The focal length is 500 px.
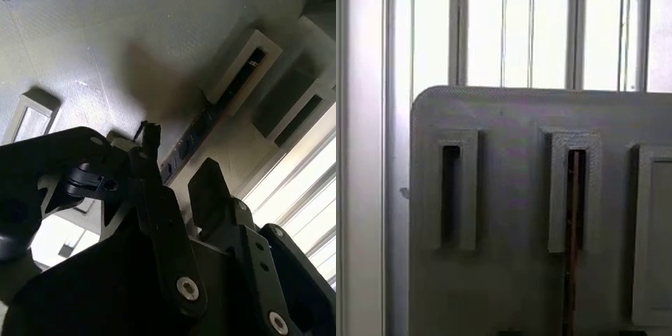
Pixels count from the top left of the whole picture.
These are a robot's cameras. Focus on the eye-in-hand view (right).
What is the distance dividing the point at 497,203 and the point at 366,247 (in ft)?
0.161

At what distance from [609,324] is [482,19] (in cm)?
11.1

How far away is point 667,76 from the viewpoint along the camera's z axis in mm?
169

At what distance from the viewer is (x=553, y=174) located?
5.96 inches

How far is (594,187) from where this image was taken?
0.149 m

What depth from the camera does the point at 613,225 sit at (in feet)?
0.533

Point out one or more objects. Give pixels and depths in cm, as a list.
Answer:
- grey fixture tray (505, 138): 16.2 cm

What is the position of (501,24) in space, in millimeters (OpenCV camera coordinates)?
(-1, -48, 171)

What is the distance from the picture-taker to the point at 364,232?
17.4 cm

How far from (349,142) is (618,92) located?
0.299ft

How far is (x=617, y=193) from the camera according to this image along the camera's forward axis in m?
0.162

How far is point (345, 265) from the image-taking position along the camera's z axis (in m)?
0.174

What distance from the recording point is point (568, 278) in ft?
0.522

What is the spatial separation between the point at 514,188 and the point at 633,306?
0.054 meters

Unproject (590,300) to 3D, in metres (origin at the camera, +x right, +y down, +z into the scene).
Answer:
(0.029, 0.044, 0.164)

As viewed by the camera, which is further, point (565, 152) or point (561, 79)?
point (561, 79)
